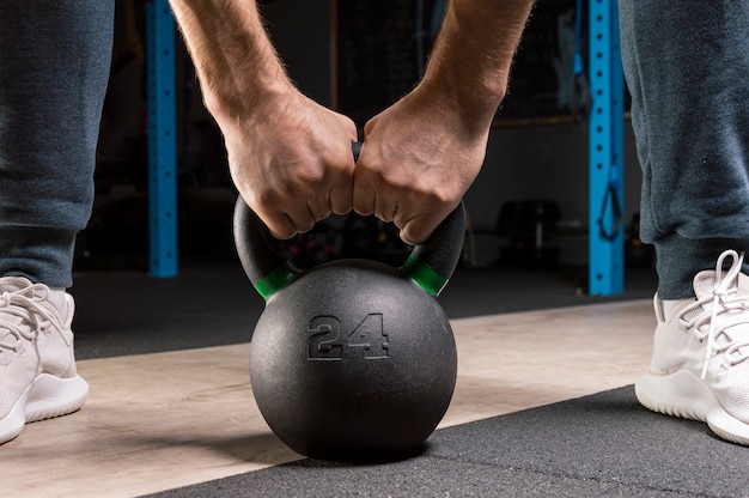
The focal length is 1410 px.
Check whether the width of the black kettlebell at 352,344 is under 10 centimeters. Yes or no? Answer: No
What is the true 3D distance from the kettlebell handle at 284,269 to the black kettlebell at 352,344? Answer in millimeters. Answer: 121
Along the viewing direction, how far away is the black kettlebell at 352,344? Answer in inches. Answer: 47.3
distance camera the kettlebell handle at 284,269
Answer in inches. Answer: 50.5
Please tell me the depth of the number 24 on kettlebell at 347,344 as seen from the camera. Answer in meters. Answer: 1.201
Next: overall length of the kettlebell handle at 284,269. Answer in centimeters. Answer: 20.1
